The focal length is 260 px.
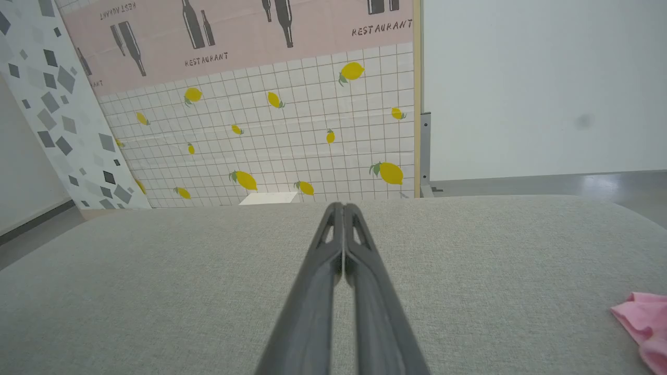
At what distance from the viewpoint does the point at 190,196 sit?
1.149 meters

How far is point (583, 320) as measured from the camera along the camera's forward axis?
0.678 ft

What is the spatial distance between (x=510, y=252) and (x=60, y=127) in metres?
1.698

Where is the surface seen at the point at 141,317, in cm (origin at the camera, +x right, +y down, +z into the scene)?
(-20.6, 14.2, 27.0)

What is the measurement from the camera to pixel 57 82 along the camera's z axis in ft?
3.321

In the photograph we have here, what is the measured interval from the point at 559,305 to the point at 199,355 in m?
0.321

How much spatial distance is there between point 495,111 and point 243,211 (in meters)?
0.923

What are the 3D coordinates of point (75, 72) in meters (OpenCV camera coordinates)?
(-1.026, -0.451, 0.976)

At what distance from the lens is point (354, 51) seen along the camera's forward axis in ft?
2.520

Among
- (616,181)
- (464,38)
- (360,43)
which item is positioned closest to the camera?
(360,43)

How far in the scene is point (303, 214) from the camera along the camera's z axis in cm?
43.1

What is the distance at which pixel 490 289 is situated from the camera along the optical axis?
0.805 ft

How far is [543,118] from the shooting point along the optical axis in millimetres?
897

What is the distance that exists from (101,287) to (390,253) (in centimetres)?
37.4

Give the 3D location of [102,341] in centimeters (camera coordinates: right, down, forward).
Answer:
(-23.5, 15.8, 25.0)

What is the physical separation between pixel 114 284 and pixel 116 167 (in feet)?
3.649

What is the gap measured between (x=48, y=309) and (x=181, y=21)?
0.876m

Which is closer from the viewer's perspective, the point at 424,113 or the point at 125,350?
the point at 125,350

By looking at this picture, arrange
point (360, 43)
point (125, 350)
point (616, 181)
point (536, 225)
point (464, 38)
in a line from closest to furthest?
point (125, 350), point (536, 225), point (360, 43), point (464, 38), point (616, 181)

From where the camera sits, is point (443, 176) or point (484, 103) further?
point (443, 176)

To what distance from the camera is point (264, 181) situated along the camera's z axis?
103.5 cm

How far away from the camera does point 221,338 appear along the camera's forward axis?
0.235 meters

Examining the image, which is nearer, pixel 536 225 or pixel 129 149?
pixel 536 225
